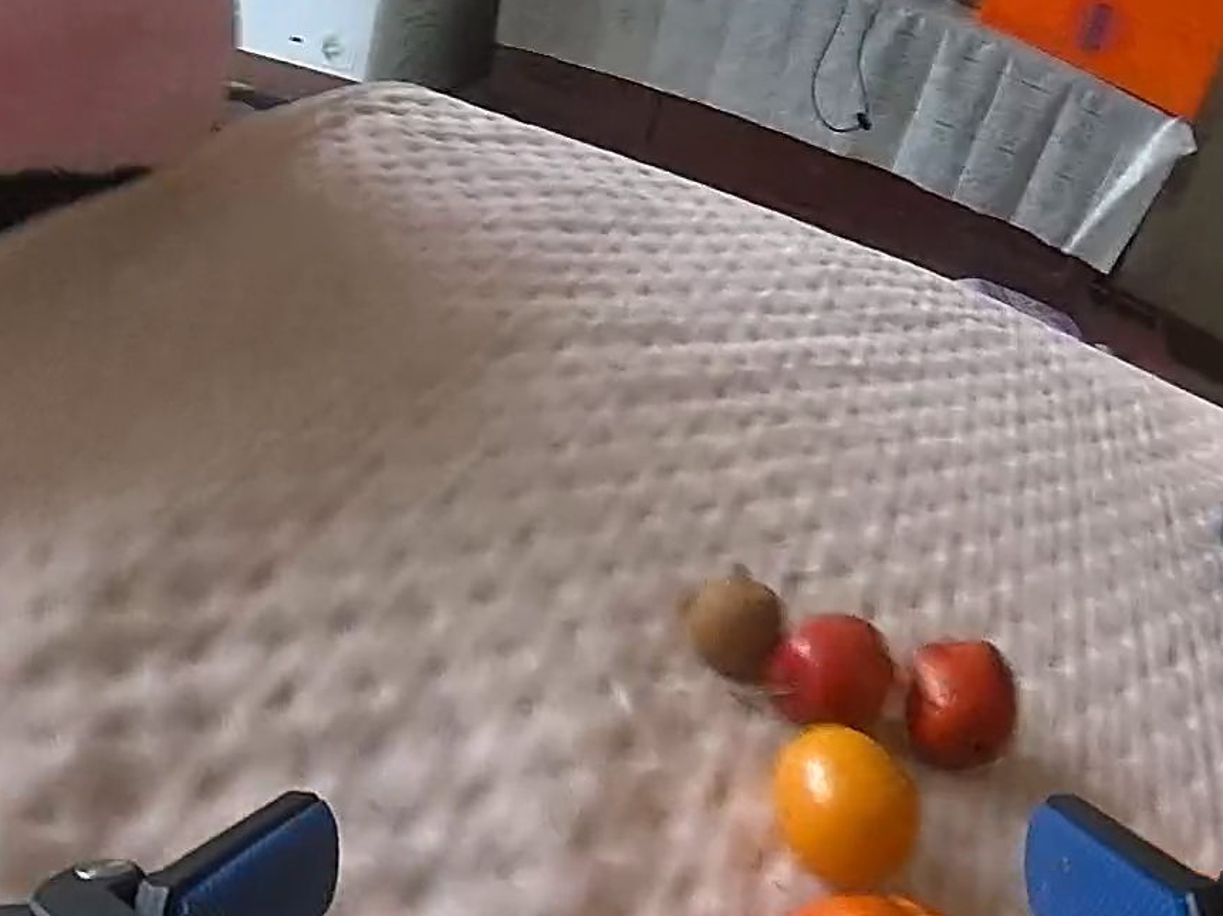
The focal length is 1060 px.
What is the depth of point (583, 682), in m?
0.265
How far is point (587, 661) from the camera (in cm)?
27.1
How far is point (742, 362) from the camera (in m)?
0.426
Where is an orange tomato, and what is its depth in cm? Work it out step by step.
Location: (847, 810)
Edges: (784, 747), (901, 864)
Size in pixels = sqrt((901 - 784)**2 + (864 - 747)**2) = 165 px
Actual size ~ 3.8 cm
Depth = focal length * actual size / size in pixels = 1060 * 3.8 / 165 = 24.4 cm
